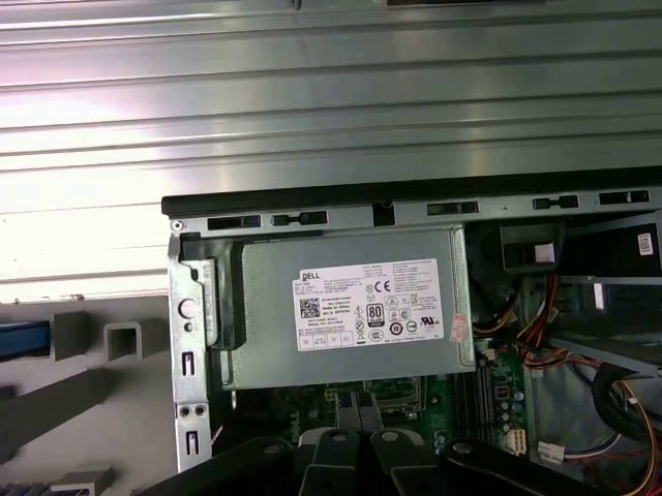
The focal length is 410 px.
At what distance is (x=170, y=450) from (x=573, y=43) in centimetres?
53.6

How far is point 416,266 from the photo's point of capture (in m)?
0.218

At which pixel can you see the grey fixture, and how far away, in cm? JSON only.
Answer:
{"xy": [136, 414], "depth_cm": 36.1}

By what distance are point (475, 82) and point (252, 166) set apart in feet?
0.744

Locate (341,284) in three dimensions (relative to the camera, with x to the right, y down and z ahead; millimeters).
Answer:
(6, 17, 217)

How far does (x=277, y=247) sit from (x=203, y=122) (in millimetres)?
224

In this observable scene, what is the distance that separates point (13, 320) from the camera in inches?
14.27

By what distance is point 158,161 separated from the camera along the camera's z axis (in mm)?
379

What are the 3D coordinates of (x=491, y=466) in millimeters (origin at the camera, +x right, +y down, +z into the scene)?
(38, 51, 97)

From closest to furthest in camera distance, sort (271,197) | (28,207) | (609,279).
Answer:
(271,197), (609,279), (28,207)

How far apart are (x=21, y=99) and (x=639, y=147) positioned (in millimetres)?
589

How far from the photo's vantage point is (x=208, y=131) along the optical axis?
1.250 feet

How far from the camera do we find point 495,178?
21.2 cm

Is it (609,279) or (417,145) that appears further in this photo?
(417,145)

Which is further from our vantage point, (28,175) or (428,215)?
(28,175)

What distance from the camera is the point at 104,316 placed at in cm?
36.6

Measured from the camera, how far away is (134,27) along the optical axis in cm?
38.5

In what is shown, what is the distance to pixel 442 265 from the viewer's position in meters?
0.218

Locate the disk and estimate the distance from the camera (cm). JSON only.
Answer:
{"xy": [21, 339], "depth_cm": 29.9}
